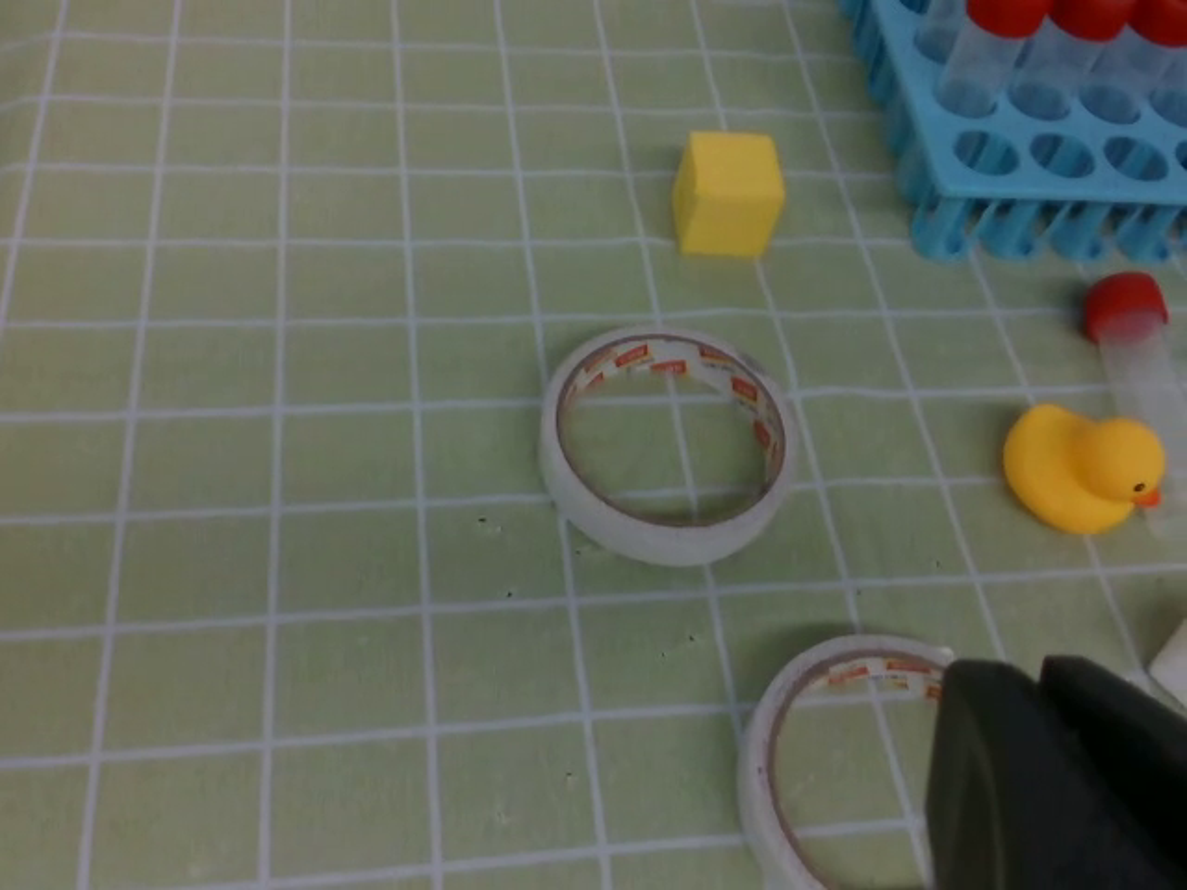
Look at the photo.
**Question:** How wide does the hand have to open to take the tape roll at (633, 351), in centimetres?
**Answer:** 9.6 centimetres

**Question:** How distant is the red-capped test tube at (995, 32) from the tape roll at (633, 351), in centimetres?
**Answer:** 19.5 centimetres

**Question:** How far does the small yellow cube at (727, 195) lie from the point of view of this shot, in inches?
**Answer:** 18.6 inches

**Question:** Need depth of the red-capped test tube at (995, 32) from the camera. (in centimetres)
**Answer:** 45.9 centimetres

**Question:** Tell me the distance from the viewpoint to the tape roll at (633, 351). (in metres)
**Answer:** 0.451 metres

